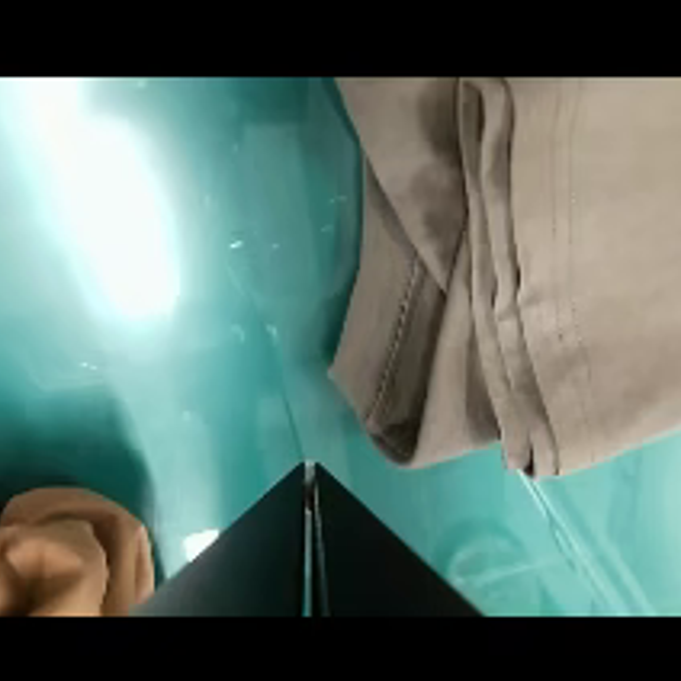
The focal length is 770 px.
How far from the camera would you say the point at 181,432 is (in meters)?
0.324

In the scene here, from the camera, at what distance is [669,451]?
37.9cm

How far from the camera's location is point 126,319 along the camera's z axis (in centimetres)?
29.4

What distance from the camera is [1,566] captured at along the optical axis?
250 millimetres

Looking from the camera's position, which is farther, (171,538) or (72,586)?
(171,538)

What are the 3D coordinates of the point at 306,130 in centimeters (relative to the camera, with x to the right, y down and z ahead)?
(-1.2, -7.3, 27.0)

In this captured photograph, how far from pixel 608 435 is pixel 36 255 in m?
0.245

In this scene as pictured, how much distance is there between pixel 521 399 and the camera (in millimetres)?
329

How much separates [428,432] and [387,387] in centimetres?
2.6

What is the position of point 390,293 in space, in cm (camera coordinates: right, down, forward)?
(2.0, -1.8, 30.6)

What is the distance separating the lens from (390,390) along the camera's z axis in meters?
0.328

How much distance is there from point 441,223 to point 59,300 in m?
0.146

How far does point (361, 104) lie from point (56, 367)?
15.3 centimetres

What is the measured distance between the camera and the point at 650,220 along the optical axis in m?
0.307

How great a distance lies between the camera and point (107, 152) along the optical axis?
262mm

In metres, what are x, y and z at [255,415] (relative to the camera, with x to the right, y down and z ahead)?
(-0.036, 0.032, 0.326)

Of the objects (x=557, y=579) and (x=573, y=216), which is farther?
(x=557, y=579)

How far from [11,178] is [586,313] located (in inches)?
8.86

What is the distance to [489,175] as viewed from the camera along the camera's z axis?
0.281m

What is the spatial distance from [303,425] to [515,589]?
0.541ft

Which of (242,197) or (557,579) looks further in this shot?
(557,579)
